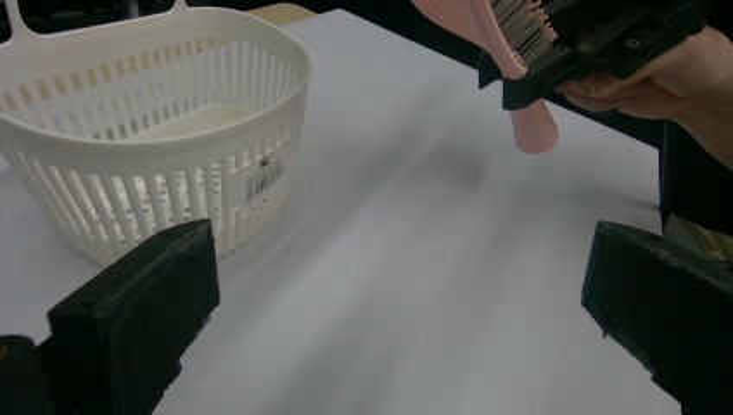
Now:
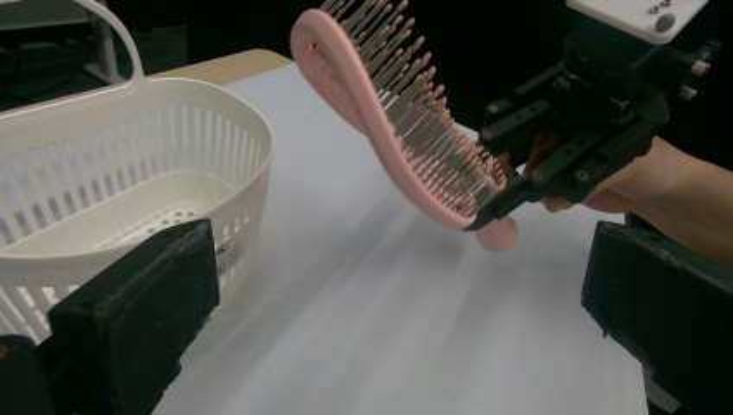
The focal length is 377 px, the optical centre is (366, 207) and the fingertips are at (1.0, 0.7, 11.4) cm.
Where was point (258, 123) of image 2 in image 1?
[294, 50]
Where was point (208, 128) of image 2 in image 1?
[245, 61]
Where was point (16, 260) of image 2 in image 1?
[73, 144]
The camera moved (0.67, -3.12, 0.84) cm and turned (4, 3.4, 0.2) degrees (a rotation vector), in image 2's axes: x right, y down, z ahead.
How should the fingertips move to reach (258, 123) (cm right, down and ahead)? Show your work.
In image 1: (294, 50)
Lens distortion: small
Corrected for the turn = (294, 50) rotated by (-4, -3.4, -0.2) degrees = (272, 79)
Shift in y = 79 - 123 = -44 px
Pixels from centre = 79 - 207 = -128 px
Depth = (focal length * move down - pixels from centre * move ahead) / shift = (377 * (-3.12) - (-128) * 0.84) / (-44) = (-1176.24 - (-107.52)) / (-44) = -1068.72 / (-44) = 24.3 cm
Right of the camera = (x - centre x) * depth / focal length = (258 - 366) * 24.3 / 377 = -7.0 cm
Down from the camera = (y - centre y) * depth / focal length = (123 - 207) * 24.3 / 377 = -5.4 cm
Offset = (right, down, depth) - fingertips = (-7.0, -5.4, 24.3) - (1.0, 0.7, 11.4) = (-8.0, -6.1, 12.9) cm
Is that point where the fingertips would close? no
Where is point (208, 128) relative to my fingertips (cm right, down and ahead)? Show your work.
In image 1: (245, 61)
Lens distortion: small
Corrected for the turn = (245, 61) rotated by (-4, -3.4, -0.2) degrees = (223, 88)
Shift in y = 88 - 128 = -40 px
Pixels from centre = 88 - 207 = -119 px
Depth = (focal length * move down - pixels from centre * move ahead) / shift = (377 * (-3.12) - (-119) * 0.84) / (-40) = (-1176.24 - (-99.96)) / (-40) = -1076.28 / (-40) = 26.9 cm
Right of the camera = (x - centre x) * depth / focal length = (208 - 366) * 26.9 / 377 = -11.3 cm
Down from the camera = (y - centre y) * depth / focal length = (128 - 207) * 26.9 / 377 = -5.6 cm
Offset = (right, down, depth) - fingertips = (-11.3, -5.6, 26.9) - (1.0, 0.7, 11.4) = (-12.3, -6.3, 15.5) cm
Is that point where the fingertips would close? no
